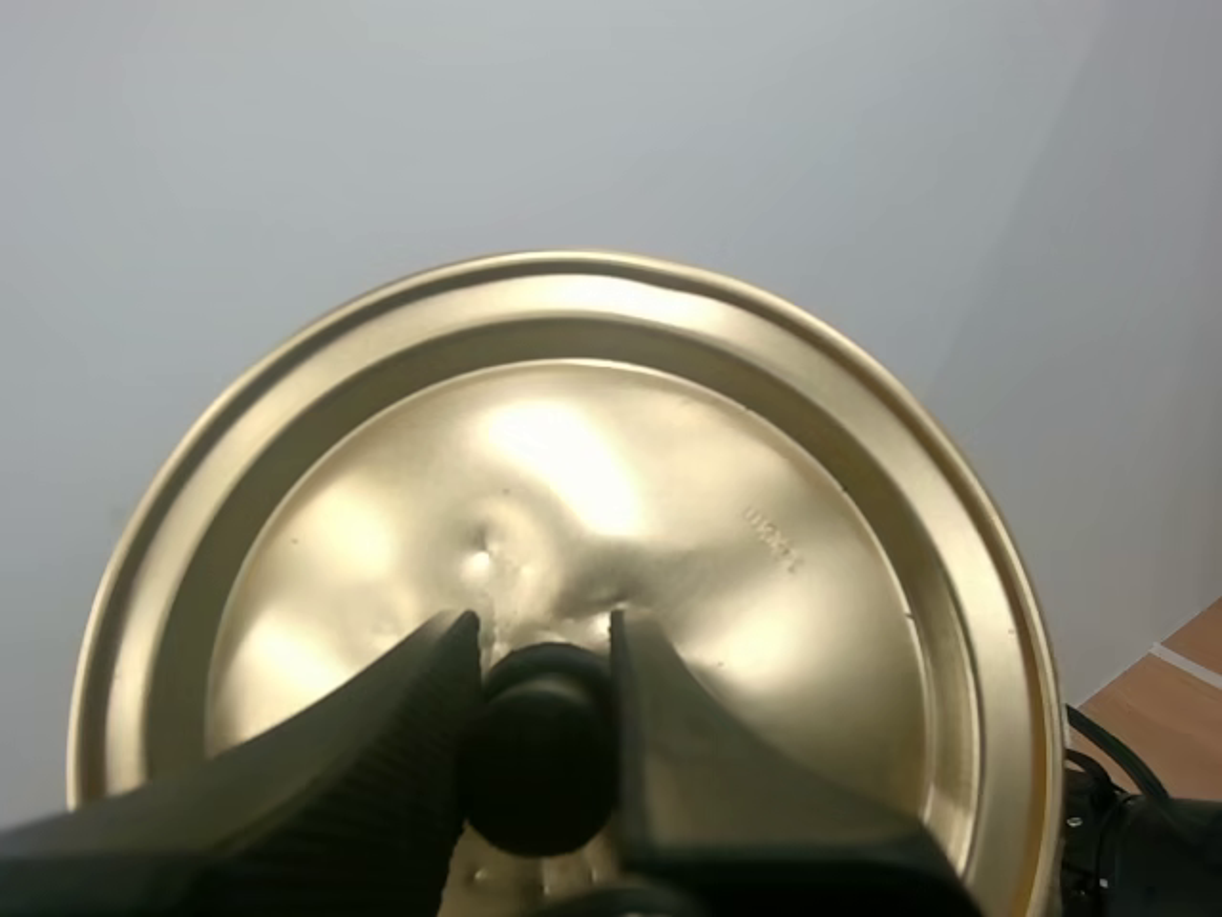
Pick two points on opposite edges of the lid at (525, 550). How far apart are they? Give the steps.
Actual span ~ 16.1 cm
Opposite edges: (142, 504), (1035, 612)
Apparent span = sqrt((1035 - 142)**2 + (612 - 504)**2) = 900 px
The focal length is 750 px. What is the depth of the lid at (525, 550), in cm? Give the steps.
Distance = focal length * actual span / apparent span = 750 * 16.1 / 900 = 13.4 cm
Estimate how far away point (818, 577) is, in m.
0.137
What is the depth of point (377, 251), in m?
0.355
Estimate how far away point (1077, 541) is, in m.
0.579
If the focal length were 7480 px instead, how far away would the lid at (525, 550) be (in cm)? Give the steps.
Distance = focal length * actual span / apparent span = 7480 * 16.1 / 900 = 133.8 cm
